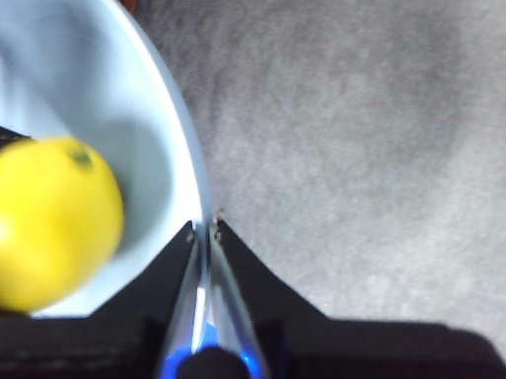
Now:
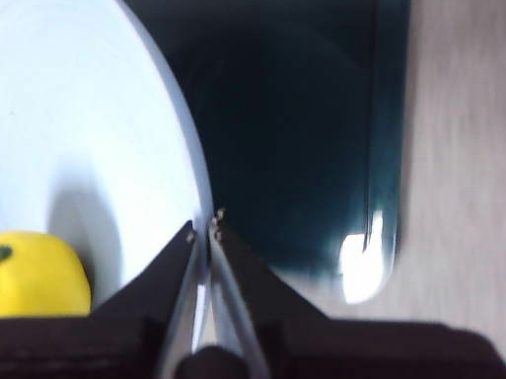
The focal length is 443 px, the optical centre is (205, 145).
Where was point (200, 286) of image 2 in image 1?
moved
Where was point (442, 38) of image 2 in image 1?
out of view
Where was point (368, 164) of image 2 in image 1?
out of view
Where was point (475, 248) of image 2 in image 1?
out of view
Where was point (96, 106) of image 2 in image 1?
out of view
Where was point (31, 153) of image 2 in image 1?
out of view
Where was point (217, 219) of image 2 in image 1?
on the gripper
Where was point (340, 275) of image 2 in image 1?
out of view
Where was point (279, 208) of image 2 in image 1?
out of view
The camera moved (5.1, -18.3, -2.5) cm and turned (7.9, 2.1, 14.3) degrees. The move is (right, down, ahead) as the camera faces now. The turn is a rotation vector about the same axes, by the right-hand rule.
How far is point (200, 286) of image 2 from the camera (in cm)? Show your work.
Same point in image 1: it moved, so can't triangulate
Depth by eye ≈ 12.0 cm
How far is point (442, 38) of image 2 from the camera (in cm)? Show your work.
Same point in image 1: out of view, so can't triangulate
Depth by eye ≈ 17.9 cm
